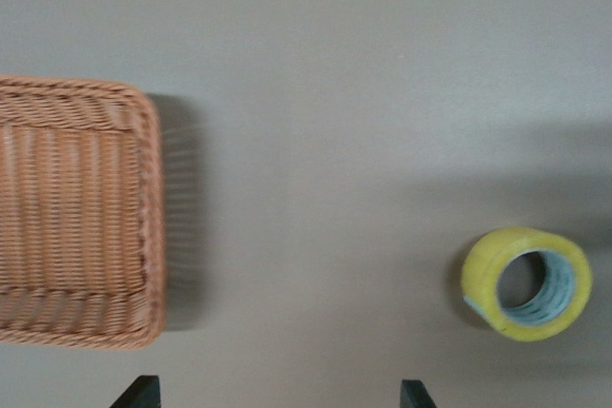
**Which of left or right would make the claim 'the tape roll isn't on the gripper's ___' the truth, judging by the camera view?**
left

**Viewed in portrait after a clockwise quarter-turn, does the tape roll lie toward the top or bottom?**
bottom

